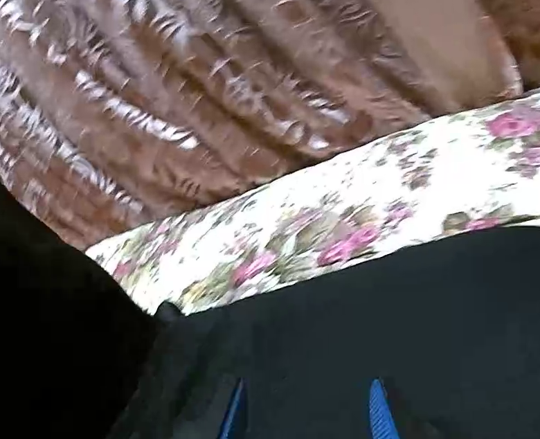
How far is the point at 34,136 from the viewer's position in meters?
0.694

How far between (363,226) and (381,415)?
28.0 cm

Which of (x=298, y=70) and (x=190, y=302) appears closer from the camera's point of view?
(x=190, y=302)

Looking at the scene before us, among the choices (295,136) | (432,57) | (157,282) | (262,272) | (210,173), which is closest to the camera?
(262,272)

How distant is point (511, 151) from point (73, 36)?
1.998ft

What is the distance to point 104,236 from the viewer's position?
83.6 centimetres

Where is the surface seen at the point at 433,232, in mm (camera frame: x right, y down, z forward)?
(121, 8, 301)

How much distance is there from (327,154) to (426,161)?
0.732 feet

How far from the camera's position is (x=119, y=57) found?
22.84 inches

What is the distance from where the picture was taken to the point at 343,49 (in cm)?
50.2

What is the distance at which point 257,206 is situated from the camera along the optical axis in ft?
1.818

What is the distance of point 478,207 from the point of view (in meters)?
0.297

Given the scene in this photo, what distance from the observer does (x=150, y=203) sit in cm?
78.1

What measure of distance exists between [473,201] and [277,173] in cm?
38.6

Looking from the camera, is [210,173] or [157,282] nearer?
[157,282]

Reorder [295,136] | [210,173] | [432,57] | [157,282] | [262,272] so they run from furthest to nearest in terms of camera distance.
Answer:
[210,173], [295,136], [157,282], [432,57], [262,272]

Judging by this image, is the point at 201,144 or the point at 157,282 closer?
the point at 157,282

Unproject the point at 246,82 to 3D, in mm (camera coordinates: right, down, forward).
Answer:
(-35, -191, 573)

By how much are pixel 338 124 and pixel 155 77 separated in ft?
0.893

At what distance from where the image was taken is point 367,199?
407 mm

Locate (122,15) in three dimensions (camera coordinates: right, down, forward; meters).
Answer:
(-0.208, -0.287, 0.522)

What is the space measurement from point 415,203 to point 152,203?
0.548 meters

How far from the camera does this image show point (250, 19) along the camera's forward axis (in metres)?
0.523
